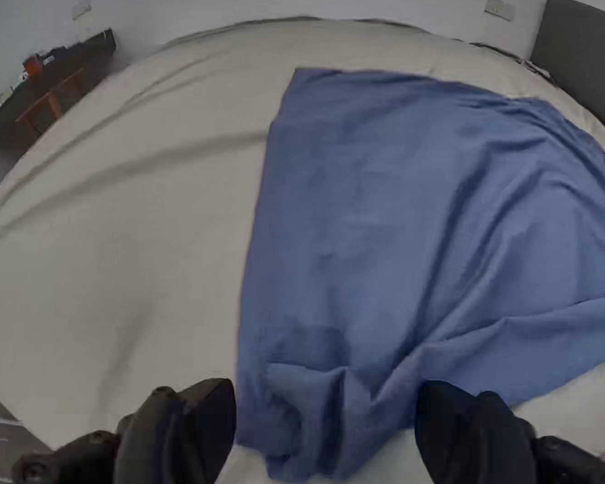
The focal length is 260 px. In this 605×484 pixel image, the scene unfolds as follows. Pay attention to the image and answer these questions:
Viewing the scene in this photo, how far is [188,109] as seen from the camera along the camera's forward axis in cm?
32.5

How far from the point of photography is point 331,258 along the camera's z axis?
15.4cm

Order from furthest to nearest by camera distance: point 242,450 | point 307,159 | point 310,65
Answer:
1. point 310,65
2. point 307,159
3. point 242,450

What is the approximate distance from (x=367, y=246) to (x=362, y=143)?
0.411ft

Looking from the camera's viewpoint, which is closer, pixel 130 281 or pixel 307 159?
pixel 130 281

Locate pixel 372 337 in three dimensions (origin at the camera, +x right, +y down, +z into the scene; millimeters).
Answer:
(34, 47, 120)

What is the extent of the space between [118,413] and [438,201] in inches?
10.11

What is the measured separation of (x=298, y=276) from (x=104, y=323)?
0.140 m

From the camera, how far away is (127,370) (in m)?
0.121

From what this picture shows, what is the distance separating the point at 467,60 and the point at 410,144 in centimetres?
63.5

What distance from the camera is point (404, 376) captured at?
113 millimetres

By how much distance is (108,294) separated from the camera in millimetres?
155

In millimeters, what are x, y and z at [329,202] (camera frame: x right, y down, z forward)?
(19, -29, 186)

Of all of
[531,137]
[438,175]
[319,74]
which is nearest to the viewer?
[438,175]

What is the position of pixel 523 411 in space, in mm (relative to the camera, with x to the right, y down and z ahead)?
(132, 99, 93)

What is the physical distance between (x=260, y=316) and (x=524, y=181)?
264 mm

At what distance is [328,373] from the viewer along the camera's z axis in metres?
0.118

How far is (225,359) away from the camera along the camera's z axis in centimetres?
12.6

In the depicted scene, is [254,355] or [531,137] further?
[531,137]

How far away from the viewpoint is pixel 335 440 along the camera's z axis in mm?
101

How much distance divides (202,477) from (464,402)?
0.323ft

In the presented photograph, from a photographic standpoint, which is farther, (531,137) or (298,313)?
(531,137)

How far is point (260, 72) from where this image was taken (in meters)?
0.397
